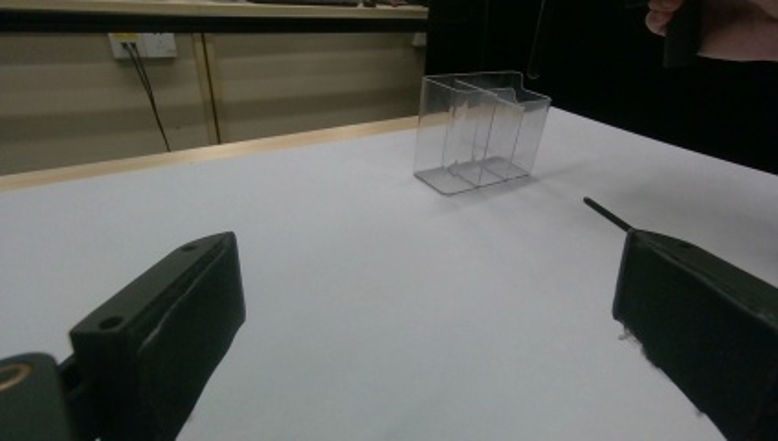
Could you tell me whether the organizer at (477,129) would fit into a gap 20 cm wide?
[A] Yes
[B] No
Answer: A
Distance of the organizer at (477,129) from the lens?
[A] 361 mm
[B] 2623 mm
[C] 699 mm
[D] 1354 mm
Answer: A
